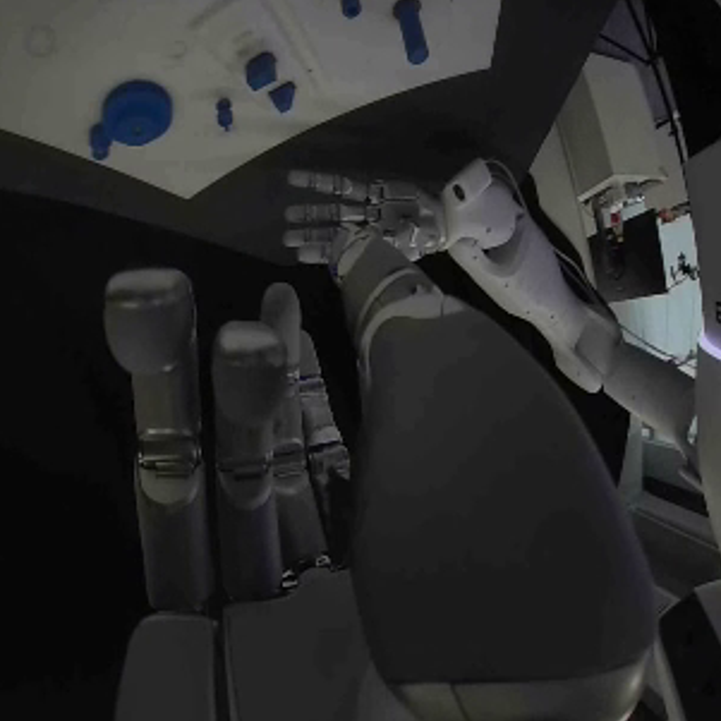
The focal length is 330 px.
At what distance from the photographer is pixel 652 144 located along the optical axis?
3.511ft

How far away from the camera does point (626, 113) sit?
3.456 feet

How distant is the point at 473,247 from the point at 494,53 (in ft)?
0.747

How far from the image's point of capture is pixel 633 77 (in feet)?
3.373

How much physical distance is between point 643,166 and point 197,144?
1.819 meters

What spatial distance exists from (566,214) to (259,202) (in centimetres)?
157.9

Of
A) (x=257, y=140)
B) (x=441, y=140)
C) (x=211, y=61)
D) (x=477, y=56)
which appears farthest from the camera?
(x=441, y=140)

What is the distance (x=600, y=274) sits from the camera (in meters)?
1.396

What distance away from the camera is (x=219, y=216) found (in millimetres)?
440

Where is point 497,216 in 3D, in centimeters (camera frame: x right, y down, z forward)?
(17.9, -15.5, 39.1)

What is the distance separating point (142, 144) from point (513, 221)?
1.431ft

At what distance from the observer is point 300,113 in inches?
11.52

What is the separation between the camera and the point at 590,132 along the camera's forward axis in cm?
113.3

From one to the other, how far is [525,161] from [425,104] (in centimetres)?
29.1

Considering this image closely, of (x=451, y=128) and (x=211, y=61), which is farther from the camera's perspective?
(x=451, y=128)

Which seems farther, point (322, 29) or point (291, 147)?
point (291, 147)

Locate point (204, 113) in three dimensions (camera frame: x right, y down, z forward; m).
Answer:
(-0.146, -0.181, 0.249)

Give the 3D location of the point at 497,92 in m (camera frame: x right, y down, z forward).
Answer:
(0.156, -0.257, 0.312)

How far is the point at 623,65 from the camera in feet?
3.351

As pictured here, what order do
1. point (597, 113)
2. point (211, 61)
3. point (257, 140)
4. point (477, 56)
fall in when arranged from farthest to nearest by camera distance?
point (597, 113) > point (257, 140) > point (477, 56) > point (211, 61)

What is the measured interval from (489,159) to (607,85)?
4.413 feet

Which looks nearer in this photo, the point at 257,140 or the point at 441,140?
the point at 257,140

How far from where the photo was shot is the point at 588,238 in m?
1.440
